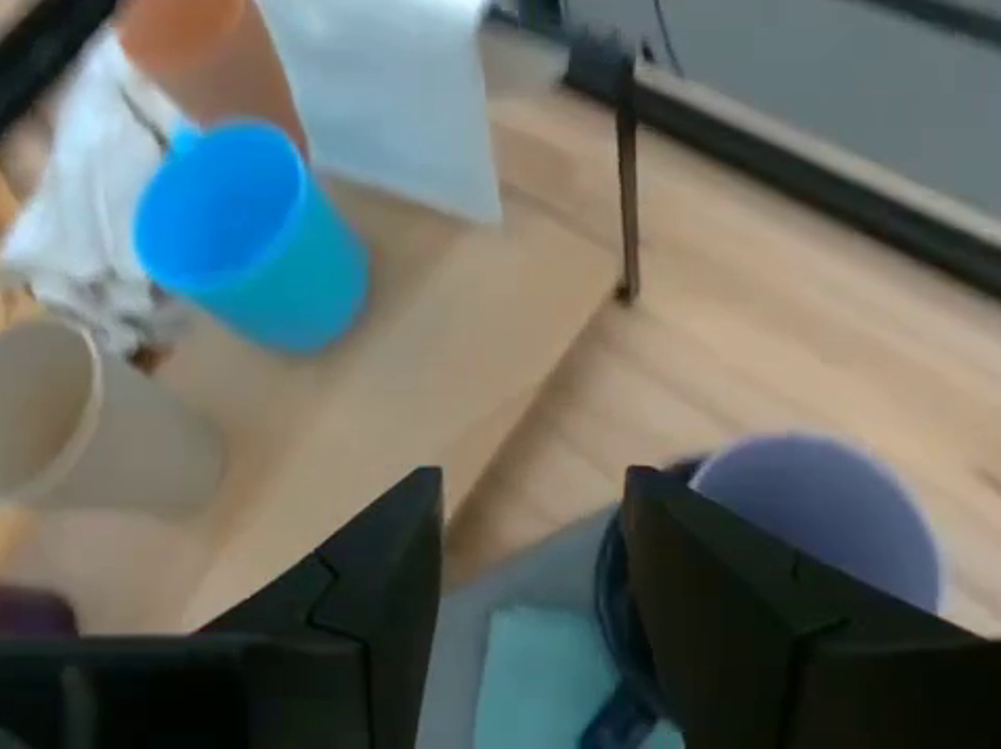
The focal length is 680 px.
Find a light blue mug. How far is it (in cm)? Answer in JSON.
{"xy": [221, 236], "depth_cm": 34.3}
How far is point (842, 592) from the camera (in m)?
0.07
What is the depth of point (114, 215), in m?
0.42
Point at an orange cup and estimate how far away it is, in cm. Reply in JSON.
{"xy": [217, 53], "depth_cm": 36.3}
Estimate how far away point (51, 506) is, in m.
0.28
